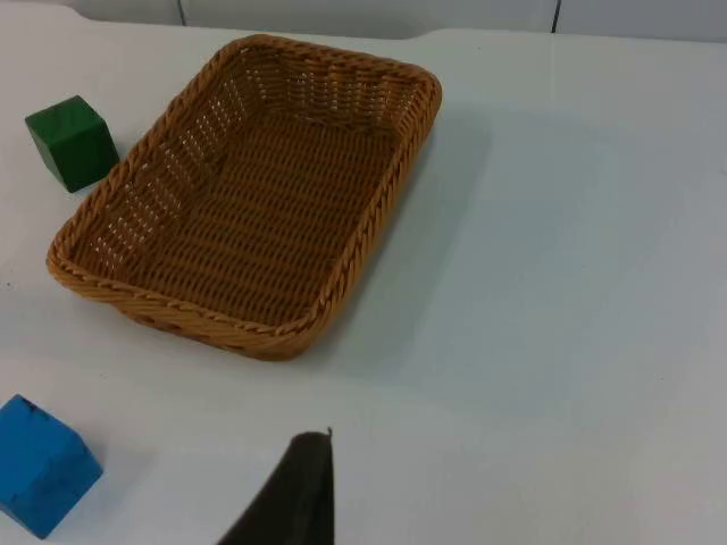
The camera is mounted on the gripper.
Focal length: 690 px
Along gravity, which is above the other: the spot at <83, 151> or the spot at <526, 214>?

the spot at <83, 151>

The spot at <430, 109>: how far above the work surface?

about 2.6in

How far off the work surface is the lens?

about 15.3in

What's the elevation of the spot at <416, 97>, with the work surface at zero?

about 2.1in

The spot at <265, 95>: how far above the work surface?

about 1.1in

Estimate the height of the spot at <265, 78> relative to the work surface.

about 1.6in

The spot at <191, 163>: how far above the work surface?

about 1.2in

